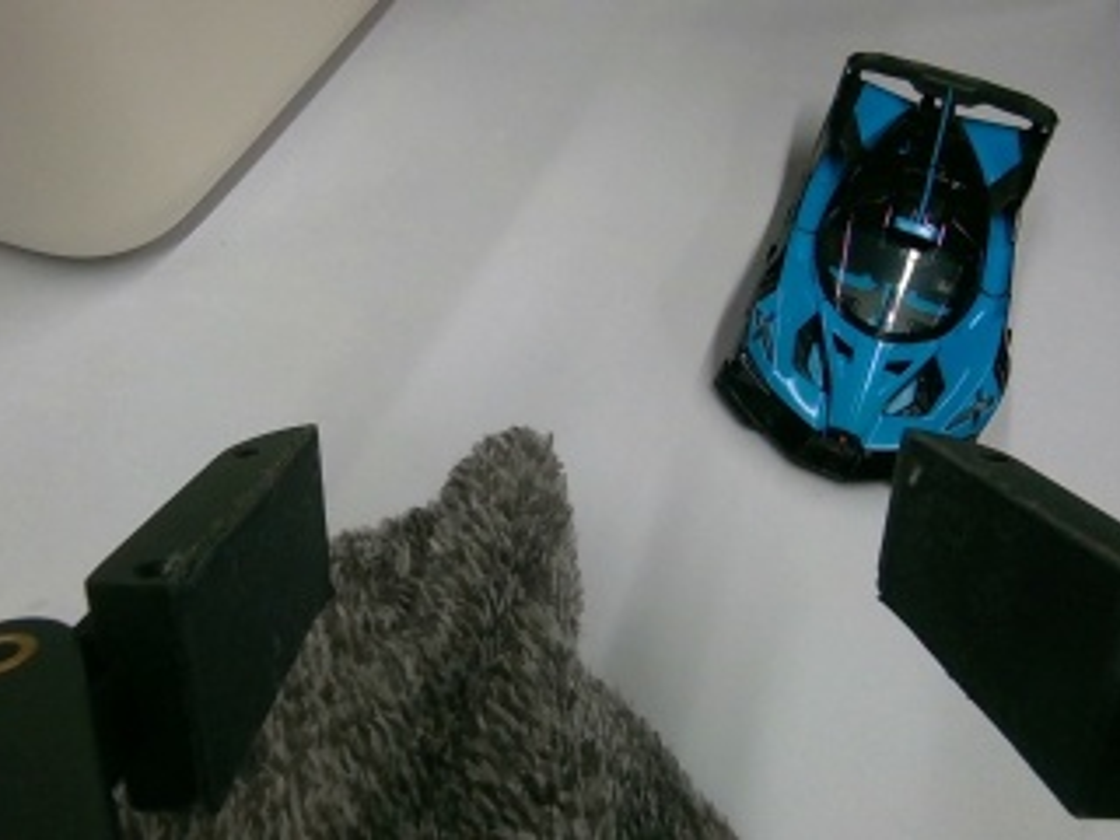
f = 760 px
To move the car closer to the middle of the picture, which way would it have to go, left or right? left
If this photo were cut into a left photo and a right photo, which one, right or left, would the car mostly fit into? right
